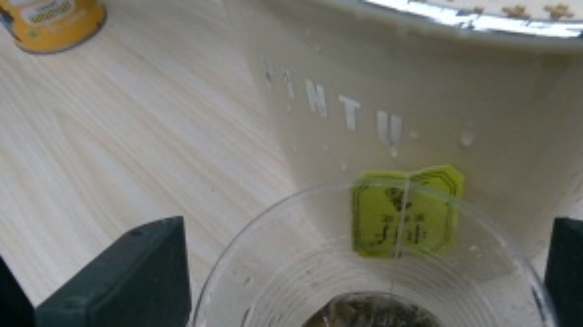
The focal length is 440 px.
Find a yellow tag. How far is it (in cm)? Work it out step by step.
Location: (406, 221)
Edge pixels: (354, 210), (454, 210)
Size in pixels = 454 - 354 = 100 px
Real size ≈ 2.5 cm
Distance from the camera = focal length * real size / size in pixels = 440 * 2.5 / 100 = 11.0 cm
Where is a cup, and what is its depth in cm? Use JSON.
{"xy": [303, 257], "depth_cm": 12.0}
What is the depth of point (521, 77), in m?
0.085
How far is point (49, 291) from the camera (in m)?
0.201
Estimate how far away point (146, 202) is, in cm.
22.5
